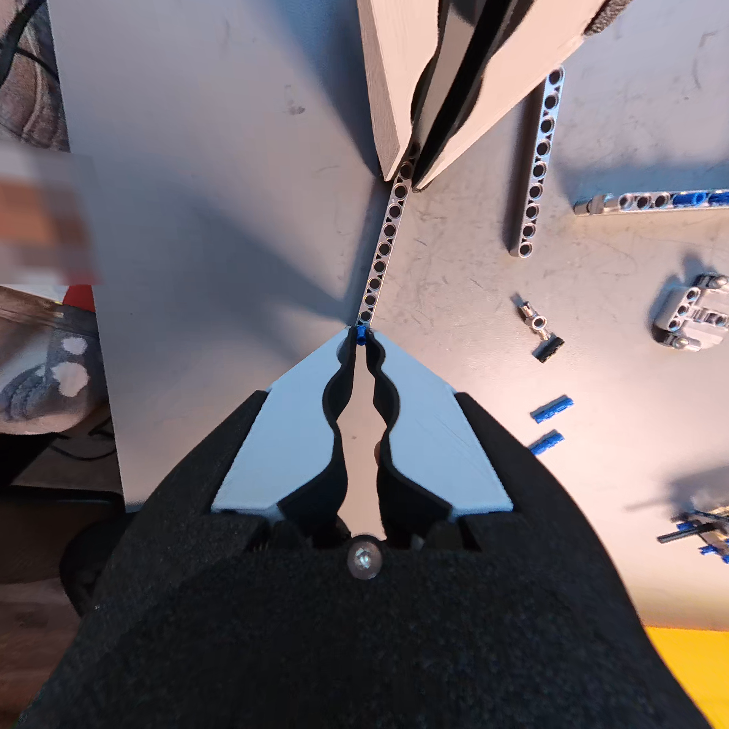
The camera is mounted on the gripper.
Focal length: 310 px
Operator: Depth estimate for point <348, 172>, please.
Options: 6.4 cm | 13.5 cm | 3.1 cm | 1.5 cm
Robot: 13.5 cm
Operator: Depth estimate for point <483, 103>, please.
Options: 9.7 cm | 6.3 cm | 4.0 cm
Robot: 9.7 cm
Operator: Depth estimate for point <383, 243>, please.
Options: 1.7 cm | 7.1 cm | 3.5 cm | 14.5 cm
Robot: 14.5 cm
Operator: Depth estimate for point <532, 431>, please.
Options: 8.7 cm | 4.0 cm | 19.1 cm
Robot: 19.1 cm
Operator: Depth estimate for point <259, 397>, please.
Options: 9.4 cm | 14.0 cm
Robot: 9.4 cm
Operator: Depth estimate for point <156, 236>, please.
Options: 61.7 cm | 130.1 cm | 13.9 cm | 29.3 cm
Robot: 13.9 cm
